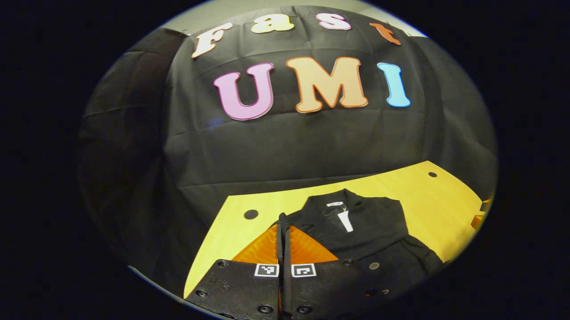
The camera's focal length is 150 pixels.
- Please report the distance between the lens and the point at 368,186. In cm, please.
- Maybe 45.0cm.
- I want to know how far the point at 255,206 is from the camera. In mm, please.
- Somewhere near 464mm.
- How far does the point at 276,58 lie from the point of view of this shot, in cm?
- The camera is 45.9cm from the point at 276,58.
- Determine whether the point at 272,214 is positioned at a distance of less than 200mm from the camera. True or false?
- False
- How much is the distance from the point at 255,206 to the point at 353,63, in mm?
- 782mm or so.
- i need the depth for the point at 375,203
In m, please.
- Its depth is about 0.348m.
